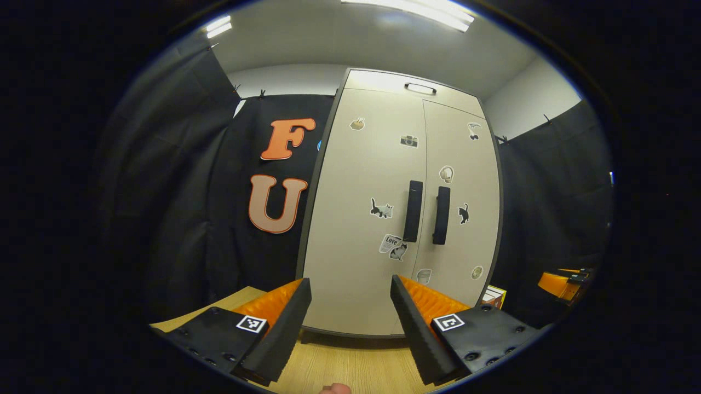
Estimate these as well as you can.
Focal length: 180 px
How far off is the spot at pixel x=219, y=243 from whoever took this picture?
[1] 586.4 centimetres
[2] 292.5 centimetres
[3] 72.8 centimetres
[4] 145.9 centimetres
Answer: [3] 72.8 centimetres
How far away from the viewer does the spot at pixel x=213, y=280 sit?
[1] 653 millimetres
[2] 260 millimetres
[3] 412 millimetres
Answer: [1] 653 millimetres
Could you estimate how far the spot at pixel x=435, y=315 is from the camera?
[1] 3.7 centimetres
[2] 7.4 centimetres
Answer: [2] 7.4 centimetres
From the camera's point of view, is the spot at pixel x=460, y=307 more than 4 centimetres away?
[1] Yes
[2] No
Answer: [1] Yes
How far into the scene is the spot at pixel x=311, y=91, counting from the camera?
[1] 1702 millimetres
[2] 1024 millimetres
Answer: [2] 1024 millimetres
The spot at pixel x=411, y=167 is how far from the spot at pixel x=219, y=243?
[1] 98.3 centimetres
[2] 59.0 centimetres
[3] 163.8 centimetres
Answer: [1] 98.3 centimetres
